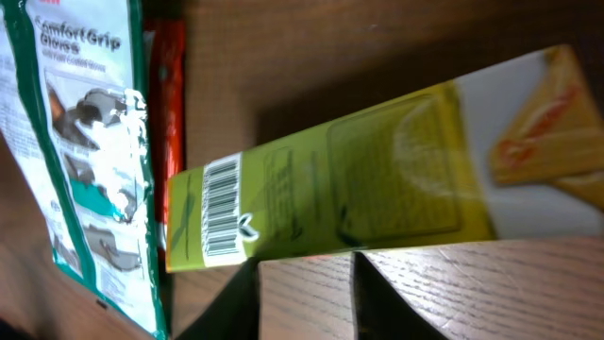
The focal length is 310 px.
Query: Looking from the camera, where would a wedge on the package near [430, 170] stop it from drifting sideways into the barcode near [221, 239], right or left?
Result: left
Query: To help a person at the camera spot the barcode near [221, 239], should I tell them it's right or left of the package near [430, 170]?
Result: left
